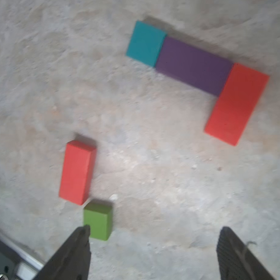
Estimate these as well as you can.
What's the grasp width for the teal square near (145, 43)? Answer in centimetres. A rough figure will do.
Around 3 cm
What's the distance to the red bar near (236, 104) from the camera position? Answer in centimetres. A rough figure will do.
Around 17 cm
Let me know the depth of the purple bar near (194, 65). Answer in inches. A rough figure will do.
Around 7 in
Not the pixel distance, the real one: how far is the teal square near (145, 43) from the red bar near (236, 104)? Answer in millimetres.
Around 92 mm
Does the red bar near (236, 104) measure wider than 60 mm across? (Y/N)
N
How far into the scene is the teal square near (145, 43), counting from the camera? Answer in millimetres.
Around 181 mm
